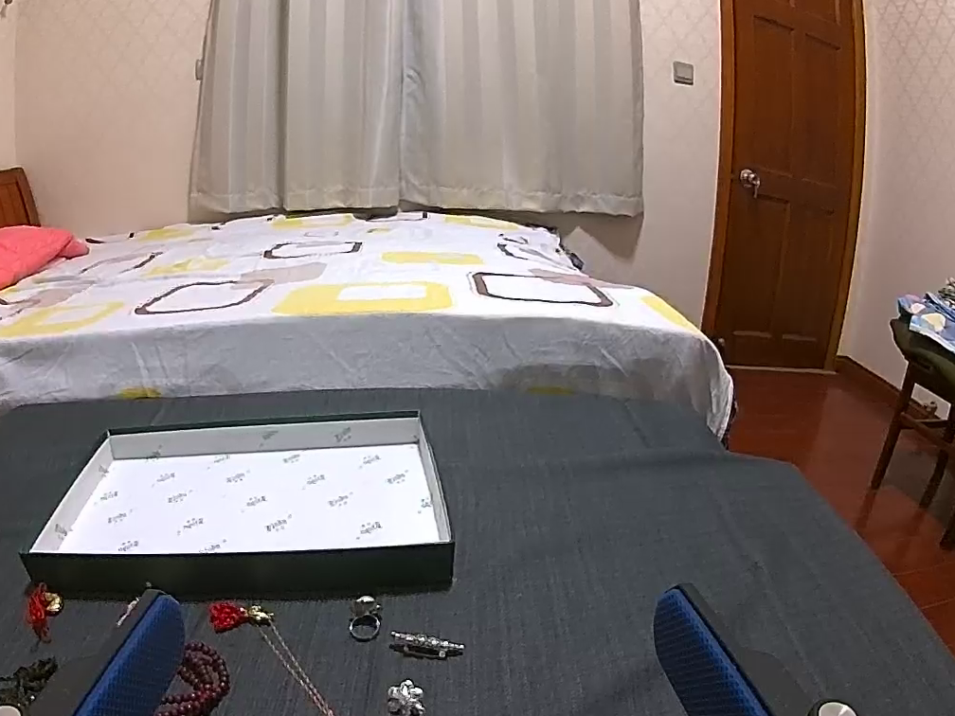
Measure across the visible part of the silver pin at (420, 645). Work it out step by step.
Physical size ≈ 4.6 cm
Endpoints: (389, 642), (464, 650)
Apparent size = √((464 − 389)² + (650 − 642)²) = 75 px
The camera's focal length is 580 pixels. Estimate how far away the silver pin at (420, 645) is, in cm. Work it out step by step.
Depth = focal length × physical size ÷ apparent size = 580 × 4.6 ÷ 75 = 35.6 cm
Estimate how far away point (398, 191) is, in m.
1.95
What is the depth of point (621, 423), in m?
0.65
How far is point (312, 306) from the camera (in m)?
0.80
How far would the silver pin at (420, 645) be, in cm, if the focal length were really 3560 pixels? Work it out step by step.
Depth = focal length × physical size ÷ apparent size = 3560 × 4.6 ÷ 75 = 218.3 cm
